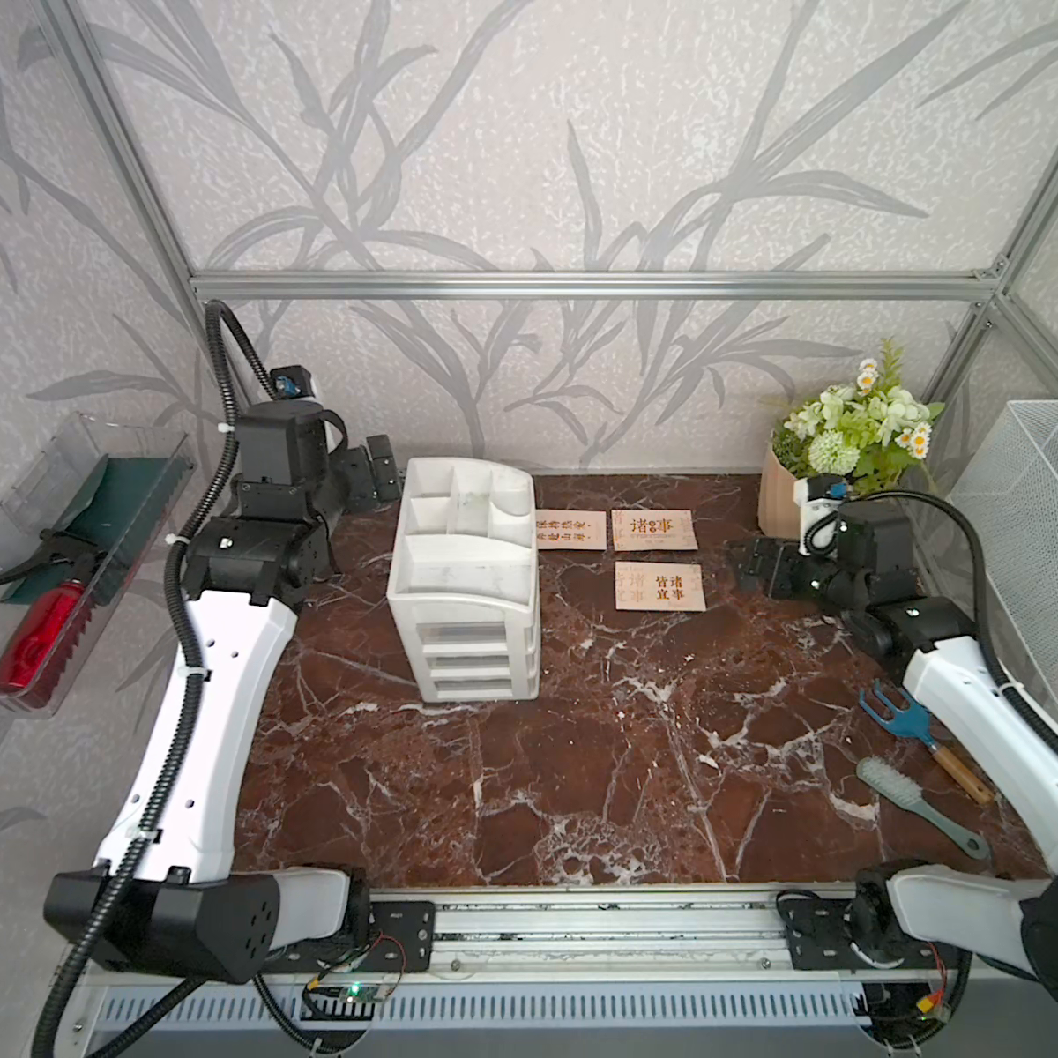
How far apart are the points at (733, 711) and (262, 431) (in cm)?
73.6
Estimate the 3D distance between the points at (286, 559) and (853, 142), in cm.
86.1
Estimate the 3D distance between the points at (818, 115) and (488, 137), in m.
0.416
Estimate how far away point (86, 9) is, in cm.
72.5
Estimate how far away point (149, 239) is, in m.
0.885
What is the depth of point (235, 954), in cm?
41.2
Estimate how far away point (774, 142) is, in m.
0.837
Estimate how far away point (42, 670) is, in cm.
56.2
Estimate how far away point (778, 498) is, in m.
1.036
